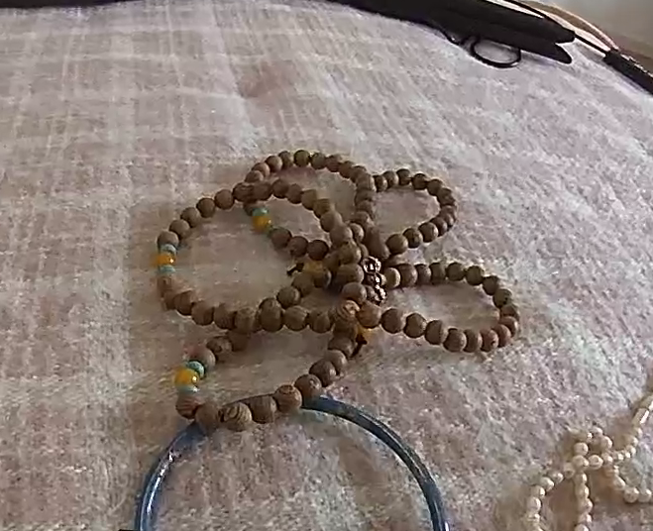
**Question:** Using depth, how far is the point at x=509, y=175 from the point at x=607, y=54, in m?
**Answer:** Looks like 0.287 m.

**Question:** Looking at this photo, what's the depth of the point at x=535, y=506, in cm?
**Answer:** Approximately 14.0 cm.

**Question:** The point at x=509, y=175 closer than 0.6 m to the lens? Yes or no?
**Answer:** Yes.

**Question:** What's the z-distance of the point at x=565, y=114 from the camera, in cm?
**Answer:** Roughly 34.1 cm from the viewpoint.

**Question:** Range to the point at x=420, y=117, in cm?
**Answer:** About 28.8 cm.

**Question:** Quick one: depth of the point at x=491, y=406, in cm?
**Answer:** That's 16.2 cm.

